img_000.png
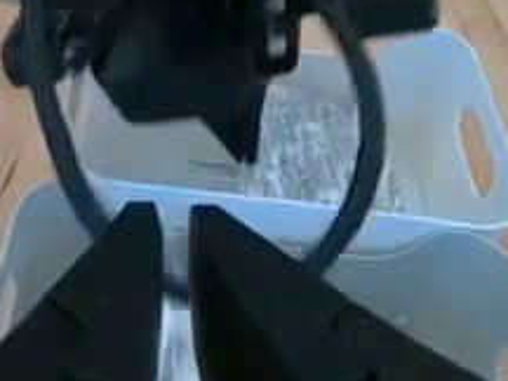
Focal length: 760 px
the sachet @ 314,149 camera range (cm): 43.9
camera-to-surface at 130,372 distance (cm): 6.3
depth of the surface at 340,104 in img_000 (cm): 45.1
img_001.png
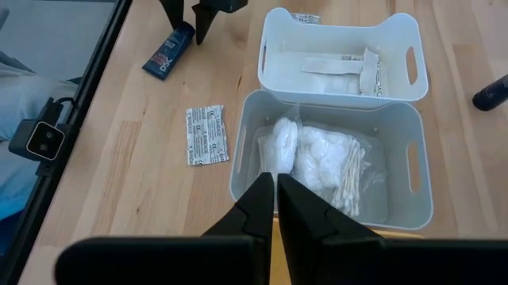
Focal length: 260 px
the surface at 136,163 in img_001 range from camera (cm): 35.7
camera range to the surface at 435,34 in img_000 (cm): 41.3
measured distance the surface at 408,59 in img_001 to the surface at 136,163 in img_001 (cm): 40.1
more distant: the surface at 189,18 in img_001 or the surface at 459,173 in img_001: surface at 189,18 in img_001
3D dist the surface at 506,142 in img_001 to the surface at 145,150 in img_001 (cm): 49.3
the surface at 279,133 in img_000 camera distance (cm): 44.6
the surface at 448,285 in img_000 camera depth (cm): 34.0
